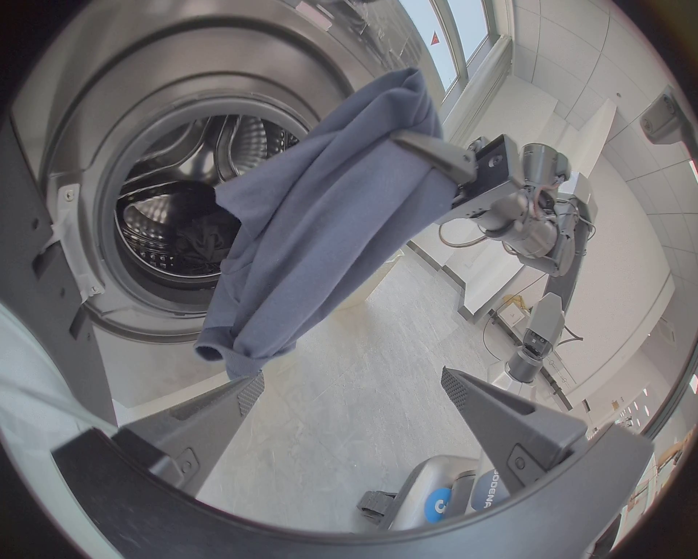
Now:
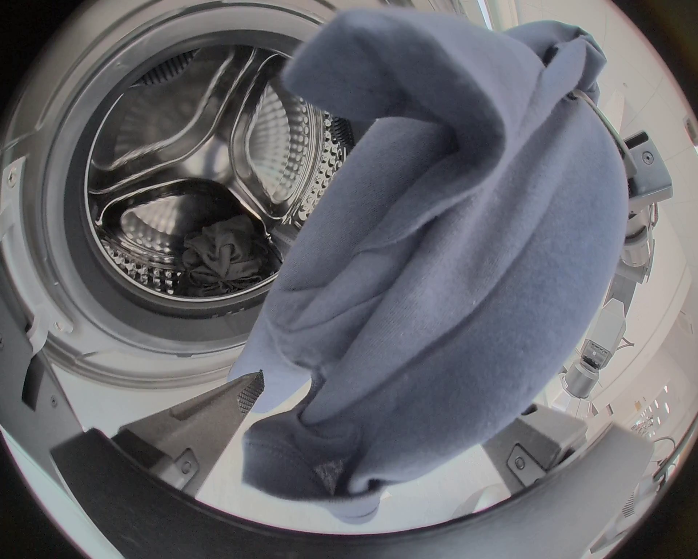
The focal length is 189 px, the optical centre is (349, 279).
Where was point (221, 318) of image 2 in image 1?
[207, 290]
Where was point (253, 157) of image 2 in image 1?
[235, 160]
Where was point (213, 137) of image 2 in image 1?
[202, 145]
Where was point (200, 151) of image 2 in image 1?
[191, 158]
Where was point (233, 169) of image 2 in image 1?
[218, 171]
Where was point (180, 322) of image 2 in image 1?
[177, 291]
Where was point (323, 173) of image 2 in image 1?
hidden
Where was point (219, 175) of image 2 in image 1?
[206, 176]
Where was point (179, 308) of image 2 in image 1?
[175, 281]
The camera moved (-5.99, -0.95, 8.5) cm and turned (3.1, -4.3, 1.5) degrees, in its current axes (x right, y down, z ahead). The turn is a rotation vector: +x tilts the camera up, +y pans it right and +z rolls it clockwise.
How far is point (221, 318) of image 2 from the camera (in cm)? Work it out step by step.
Match in image 1: (207, 290)
Lens distortion: too large to triangulate
Depth ≈ 22.1 cm
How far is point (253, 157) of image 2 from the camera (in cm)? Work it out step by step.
Match in image 1: (235, 160)
Lens distortion: too large to triangulate
Depth ≈ 32.0 cm
